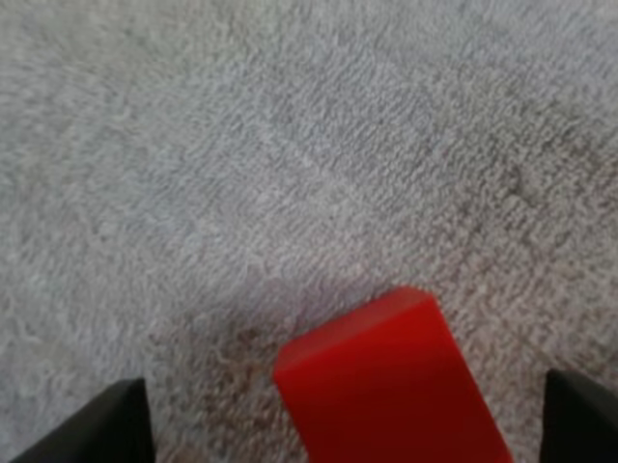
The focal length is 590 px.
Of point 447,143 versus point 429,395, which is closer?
point 429,395

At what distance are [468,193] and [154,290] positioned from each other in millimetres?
91

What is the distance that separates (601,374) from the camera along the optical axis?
0.536 ft

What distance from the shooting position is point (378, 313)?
0.450ft

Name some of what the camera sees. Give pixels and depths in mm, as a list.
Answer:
- red cube [386, 387]: 126 mm

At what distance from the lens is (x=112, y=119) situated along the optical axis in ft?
0.537

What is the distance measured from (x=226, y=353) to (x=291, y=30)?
0.302ft

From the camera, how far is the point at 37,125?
0.163 metres

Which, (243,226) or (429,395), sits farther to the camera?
(243,226)

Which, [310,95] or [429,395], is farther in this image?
[310,95]

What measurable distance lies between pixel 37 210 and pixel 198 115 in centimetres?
5.1

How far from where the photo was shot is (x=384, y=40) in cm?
16.6

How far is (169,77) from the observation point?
0.164m

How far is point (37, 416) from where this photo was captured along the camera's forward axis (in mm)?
161

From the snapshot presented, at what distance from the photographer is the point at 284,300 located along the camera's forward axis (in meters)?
0.163

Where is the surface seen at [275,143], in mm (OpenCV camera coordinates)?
(-11, -27, 164)

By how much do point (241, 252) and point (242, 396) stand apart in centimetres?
4.0

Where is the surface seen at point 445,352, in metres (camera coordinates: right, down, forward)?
(0.028, 0.024, 0.128)
